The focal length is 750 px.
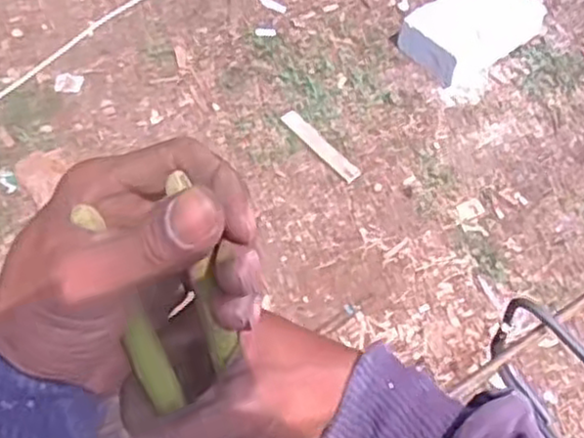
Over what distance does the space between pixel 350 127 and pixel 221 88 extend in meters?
0.341

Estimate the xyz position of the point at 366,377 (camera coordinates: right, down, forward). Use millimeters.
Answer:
(32, 69, 325)

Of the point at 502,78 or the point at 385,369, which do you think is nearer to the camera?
the point at 385,369

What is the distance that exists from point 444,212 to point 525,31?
67.1cm

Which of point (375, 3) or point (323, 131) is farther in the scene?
point (375, 3)

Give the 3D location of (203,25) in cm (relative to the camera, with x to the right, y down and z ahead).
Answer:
(-23.4, -51.5, 200.1)

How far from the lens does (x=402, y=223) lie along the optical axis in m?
1.653

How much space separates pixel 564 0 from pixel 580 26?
0.110 meters

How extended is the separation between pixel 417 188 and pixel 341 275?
0.955 ft

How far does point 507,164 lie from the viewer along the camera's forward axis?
5.755ft

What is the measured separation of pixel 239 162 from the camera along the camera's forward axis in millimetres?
1746

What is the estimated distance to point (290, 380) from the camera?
0.317m

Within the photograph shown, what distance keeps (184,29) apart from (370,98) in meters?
0.534

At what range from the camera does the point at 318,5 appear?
2.084 metres

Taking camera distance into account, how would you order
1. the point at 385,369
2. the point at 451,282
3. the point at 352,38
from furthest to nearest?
the point at 352,38
the point at 451,282
the point at 385,369

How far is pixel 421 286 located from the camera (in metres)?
1.581

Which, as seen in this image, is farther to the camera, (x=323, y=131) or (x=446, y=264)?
(x=323, y=131)

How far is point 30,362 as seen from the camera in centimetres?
25.6

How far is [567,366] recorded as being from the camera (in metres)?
1.469

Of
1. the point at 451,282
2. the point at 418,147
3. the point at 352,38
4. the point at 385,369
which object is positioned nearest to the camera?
the point at 385,369

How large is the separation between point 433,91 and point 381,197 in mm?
371

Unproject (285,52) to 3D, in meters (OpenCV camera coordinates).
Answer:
(-0.018, -0.438, 1.967)

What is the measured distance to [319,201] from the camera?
5.506 feet
